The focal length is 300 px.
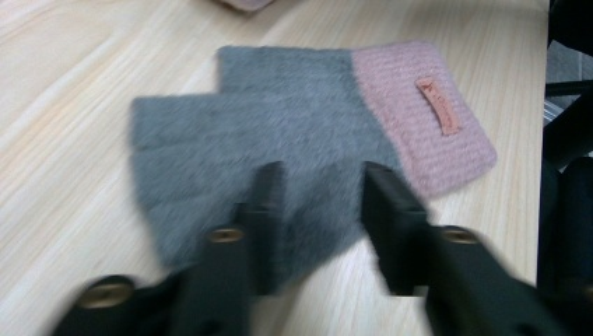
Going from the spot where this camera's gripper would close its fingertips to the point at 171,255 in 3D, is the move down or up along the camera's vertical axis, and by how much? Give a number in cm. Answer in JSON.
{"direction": "down", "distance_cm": 2.3}

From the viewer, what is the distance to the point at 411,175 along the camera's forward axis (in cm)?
13.5

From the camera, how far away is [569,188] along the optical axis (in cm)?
27.7

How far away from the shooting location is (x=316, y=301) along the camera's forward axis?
0.115 m

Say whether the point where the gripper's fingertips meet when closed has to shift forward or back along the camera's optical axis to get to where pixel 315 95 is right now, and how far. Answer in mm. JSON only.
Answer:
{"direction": "forward", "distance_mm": 25}

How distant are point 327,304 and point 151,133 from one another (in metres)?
0.096

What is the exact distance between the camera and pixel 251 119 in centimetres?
12.7

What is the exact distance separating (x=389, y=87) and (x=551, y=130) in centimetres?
32.3

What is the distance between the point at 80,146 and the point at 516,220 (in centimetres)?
20.2

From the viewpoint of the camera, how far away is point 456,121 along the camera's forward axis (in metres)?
0.145

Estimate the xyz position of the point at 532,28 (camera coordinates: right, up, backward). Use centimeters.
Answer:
(17.7, 10.5, -22.6)

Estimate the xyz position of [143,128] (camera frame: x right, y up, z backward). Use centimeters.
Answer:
(-6.2, 1.6, -12.2)

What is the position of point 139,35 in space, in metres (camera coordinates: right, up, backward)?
(-0.075, 0.063, -0.144)

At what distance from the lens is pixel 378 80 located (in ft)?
0.501

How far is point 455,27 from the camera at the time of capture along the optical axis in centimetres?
20.4

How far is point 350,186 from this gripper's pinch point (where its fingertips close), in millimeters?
16

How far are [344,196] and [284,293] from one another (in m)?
0.044

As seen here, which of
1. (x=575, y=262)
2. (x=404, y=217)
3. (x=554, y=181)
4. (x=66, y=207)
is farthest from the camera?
(x=554, y=181)

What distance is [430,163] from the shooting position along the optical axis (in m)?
0.138

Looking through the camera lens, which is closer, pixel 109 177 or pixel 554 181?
pixel 109 177

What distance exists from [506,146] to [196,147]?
16.7 centimetres

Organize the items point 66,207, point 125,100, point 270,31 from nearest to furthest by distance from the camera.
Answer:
point 66,207
point 125,100
point 270,31

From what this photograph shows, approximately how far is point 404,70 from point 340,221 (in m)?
0.090

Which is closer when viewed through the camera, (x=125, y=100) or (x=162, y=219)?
(x=162, y=219)

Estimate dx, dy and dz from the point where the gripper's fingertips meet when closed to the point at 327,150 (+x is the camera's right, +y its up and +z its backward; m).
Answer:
(0.004, 0.015, -0.016)

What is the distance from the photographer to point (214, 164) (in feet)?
0.385

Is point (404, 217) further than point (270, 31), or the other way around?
point (270, 31)
